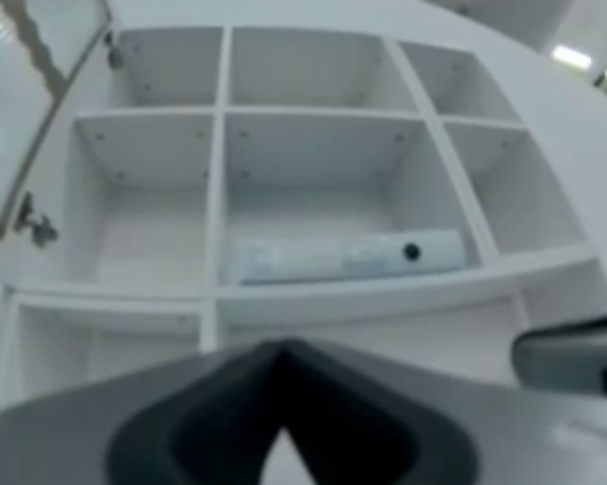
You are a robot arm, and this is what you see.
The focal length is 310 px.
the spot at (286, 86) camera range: 30.9 in.
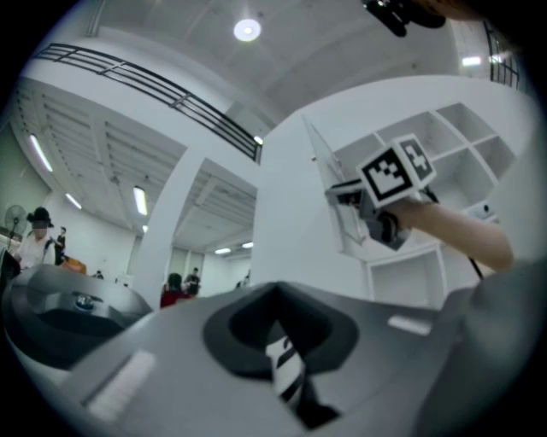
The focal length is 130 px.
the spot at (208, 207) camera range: 96.8 in.
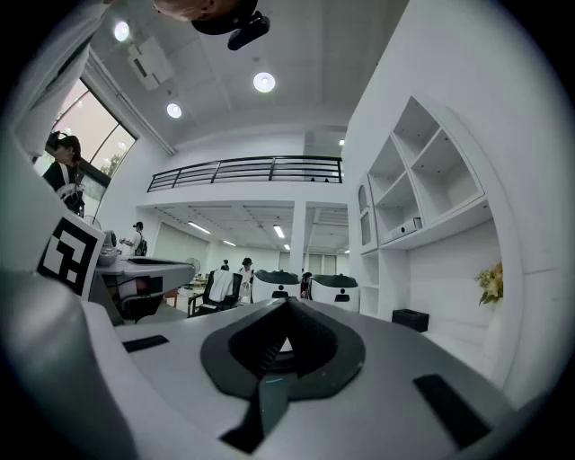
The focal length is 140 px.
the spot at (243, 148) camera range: 142.4 in.
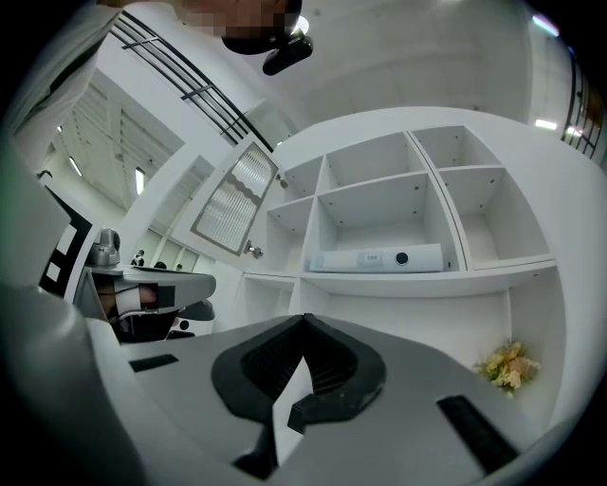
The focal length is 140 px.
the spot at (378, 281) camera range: 11.7 in.
